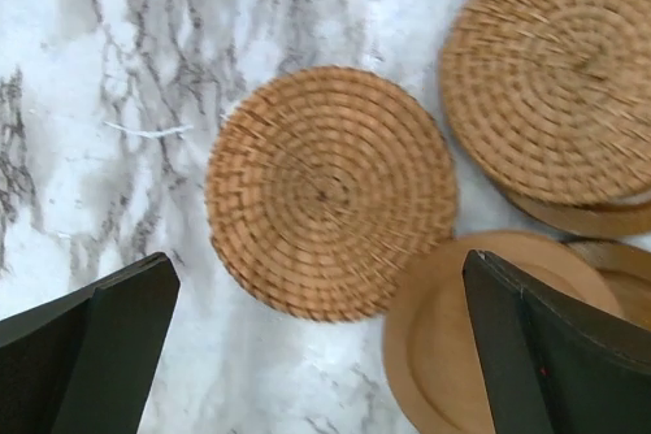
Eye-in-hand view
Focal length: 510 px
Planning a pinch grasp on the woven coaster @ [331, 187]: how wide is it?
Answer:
Just about 10.7 cm.
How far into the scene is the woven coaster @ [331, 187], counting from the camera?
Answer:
The depth is 21.2 cm.
